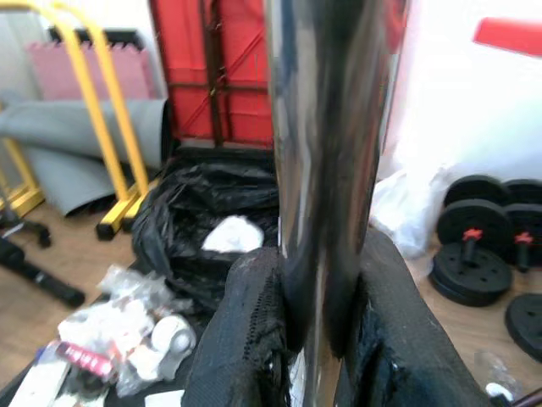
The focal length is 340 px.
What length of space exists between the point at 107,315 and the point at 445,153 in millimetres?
1060

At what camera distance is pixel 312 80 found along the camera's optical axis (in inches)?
2.58

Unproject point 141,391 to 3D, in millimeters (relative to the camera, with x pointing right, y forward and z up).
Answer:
(-289, 761, -420)

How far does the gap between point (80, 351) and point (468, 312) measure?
0.96 m

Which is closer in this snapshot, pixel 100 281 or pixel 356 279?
pixel 356 279

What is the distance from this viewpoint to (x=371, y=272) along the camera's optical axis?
73 mm

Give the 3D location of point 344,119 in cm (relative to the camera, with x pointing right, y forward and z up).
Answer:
(1.4, 6.9, 1.6)

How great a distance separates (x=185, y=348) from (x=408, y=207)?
2.474 feet

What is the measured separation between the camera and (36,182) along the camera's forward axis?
4.657 ft

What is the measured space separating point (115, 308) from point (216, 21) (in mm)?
917

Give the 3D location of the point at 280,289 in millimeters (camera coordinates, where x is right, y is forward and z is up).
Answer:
(2, 73, -19)

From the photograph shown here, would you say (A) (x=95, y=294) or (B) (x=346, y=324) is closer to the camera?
(B) (x=346, y=324)

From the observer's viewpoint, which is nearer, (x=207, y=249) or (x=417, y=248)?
(x=207, y=249)

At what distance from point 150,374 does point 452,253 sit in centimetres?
86.5

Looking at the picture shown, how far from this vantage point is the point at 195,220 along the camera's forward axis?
1.06 m

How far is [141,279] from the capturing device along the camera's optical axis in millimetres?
1016

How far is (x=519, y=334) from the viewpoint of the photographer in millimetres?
836

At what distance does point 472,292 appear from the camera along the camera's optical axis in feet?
2.97

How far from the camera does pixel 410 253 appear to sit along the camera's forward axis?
3.483 feet

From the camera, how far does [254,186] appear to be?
1.01 meters

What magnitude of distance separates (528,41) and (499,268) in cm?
75.8

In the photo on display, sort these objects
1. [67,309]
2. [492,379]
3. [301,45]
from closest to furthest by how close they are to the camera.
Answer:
[301,45] → [492,379] → [67,309]

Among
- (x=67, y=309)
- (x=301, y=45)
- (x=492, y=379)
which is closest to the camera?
(x=301, y=45)
